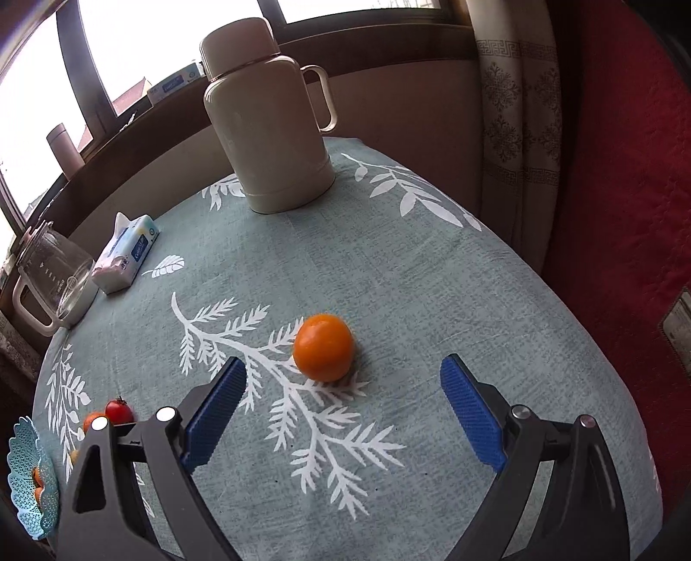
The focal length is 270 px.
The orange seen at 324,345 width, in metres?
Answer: 0.04 metres
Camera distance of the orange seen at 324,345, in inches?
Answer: 6 inches
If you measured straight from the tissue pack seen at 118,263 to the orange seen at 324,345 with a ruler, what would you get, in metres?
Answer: 0.36 metres
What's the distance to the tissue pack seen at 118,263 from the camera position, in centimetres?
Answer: 29 centimetres
